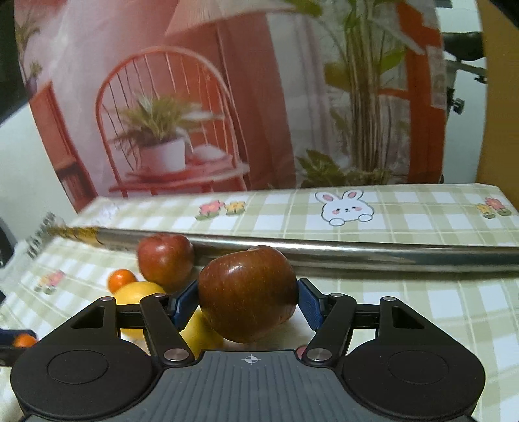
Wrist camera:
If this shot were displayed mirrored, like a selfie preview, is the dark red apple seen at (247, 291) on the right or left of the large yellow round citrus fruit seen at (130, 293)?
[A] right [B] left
[B] left
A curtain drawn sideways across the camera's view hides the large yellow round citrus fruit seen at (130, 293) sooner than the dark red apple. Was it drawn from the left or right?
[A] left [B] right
[A] left
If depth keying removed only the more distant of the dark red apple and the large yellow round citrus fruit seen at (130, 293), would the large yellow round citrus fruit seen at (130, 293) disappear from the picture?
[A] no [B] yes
[B] yes
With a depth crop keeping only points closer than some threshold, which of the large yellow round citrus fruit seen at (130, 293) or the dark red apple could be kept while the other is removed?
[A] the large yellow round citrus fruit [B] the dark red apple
[B] the dark red apple
